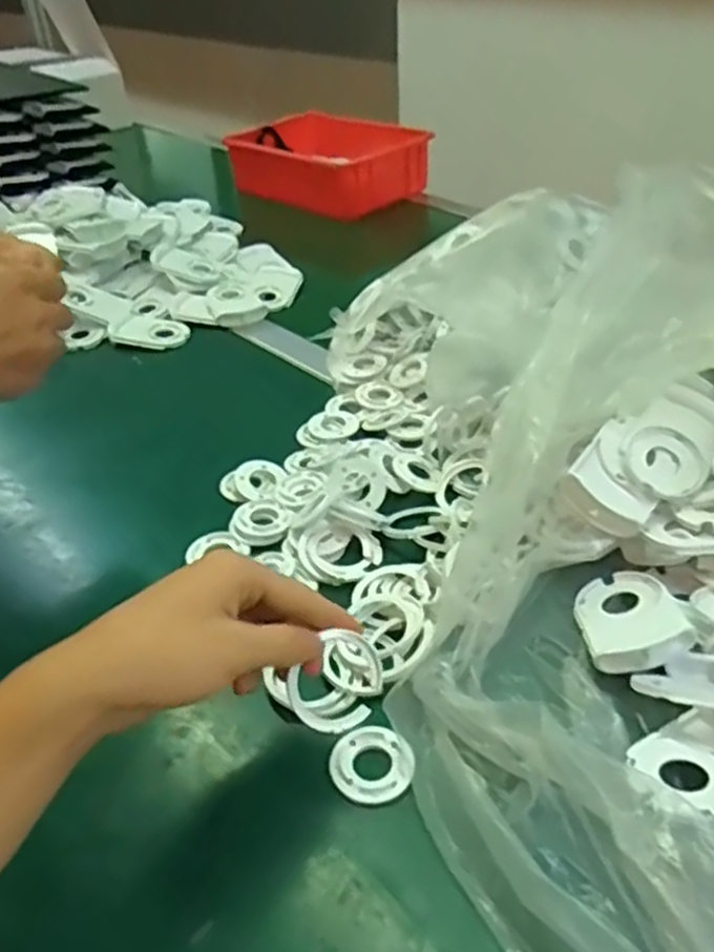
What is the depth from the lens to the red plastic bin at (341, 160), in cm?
127.4
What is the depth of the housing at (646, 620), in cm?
46.8
